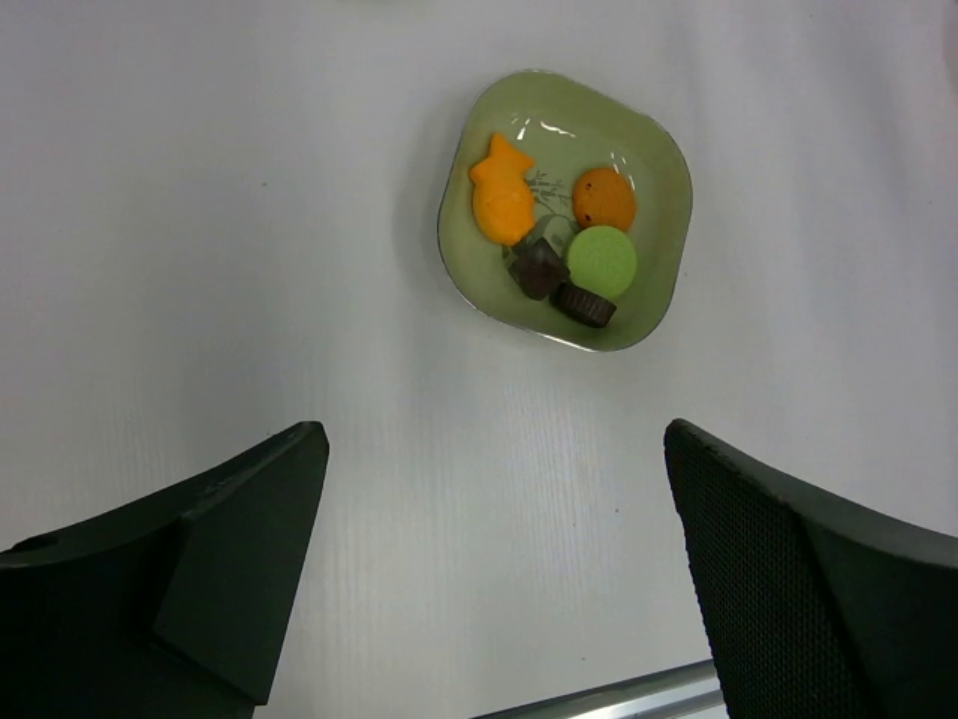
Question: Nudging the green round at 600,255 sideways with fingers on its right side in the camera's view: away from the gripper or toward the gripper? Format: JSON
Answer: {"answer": "toward the gripper"}

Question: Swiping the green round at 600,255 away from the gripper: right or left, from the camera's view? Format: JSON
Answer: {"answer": "right"}

